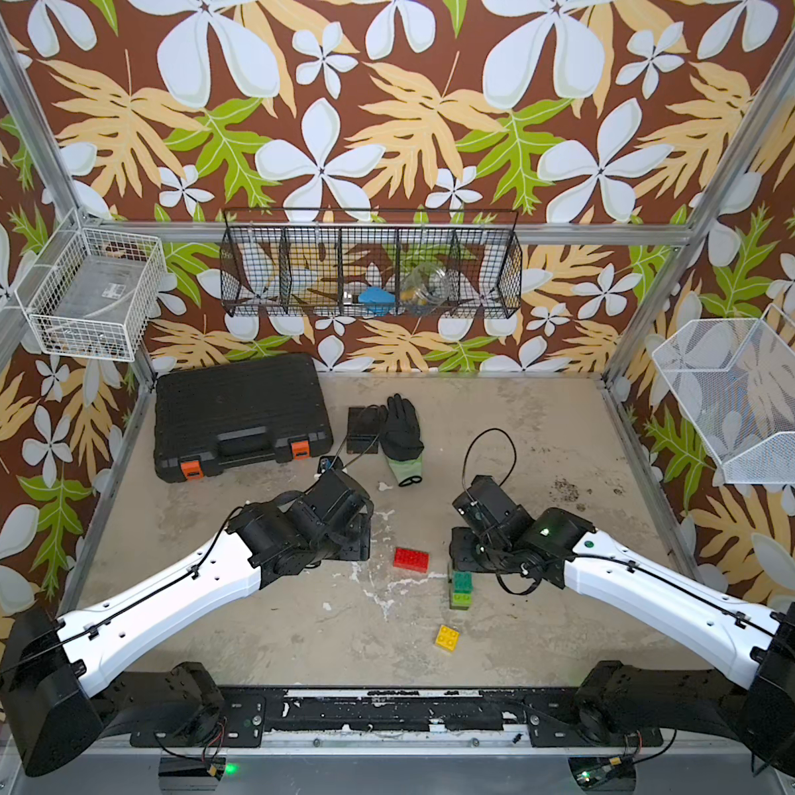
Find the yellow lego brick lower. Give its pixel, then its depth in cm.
(448, 638), 81.9 cm
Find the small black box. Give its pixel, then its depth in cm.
(364, 430), 106.1 cm
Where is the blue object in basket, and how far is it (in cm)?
(380, 302), 95.4 cm
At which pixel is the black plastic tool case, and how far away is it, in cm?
(246, 411), 106.6 cm
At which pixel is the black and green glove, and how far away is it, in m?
(401, 444), 1.079 m
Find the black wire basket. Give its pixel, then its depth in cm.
(297, 262), 98.7 cm
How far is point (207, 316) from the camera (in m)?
1.132
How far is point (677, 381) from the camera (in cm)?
102.8
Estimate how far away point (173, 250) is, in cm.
99.9
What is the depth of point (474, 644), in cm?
83.0
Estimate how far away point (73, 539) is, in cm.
96.4
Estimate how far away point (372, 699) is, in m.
0.782
